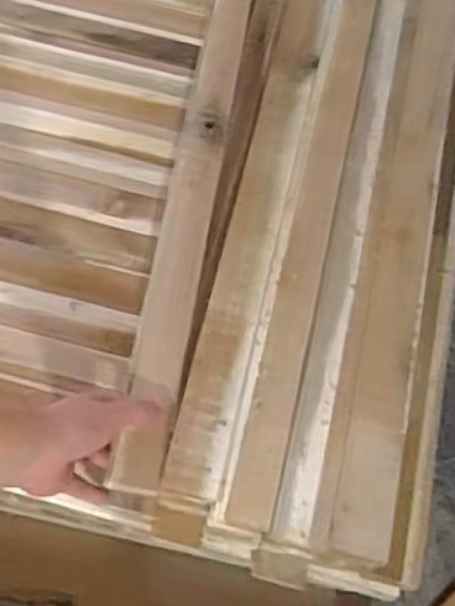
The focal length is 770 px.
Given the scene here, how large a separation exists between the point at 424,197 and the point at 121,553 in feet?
1.768

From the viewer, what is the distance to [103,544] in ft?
2.978

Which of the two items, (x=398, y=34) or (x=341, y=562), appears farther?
(x=398, y=34)

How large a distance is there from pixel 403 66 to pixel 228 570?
58.7cm

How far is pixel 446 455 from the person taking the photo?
1.098 m

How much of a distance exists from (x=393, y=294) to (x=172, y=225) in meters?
0.214

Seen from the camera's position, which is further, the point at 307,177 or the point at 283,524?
the point at 307,177

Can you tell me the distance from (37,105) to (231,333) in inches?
14.32

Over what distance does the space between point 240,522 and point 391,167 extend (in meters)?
0.334

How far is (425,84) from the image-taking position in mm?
721

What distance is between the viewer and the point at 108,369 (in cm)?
68.7

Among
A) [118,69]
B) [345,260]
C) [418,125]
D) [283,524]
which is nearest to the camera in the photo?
[283,524]

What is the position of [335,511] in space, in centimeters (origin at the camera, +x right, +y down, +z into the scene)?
(7.8, 15.0, 56.0)

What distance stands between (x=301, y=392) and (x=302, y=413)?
0.016 m

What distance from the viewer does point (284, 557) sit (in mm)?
616

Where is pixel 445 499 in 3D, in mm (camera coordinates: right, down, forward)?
(302, 270, 1076)

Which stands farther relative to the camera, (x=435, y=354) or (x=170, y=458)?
(x=435, y=354)

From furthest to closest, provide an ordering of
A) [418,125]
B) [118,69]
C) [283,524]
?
[118,69] > [418,125] > [283,524]

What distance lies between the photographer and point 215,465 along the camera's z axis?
0.562 metres

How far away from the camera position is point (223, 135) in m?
0.727

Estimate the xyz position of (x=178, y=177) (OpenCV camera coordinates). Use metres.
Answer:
(-0.046, -0.118, 0.720)

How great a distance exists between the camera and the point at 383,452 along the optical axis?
0.570 metres

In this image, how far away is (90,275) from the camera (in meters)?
0.726
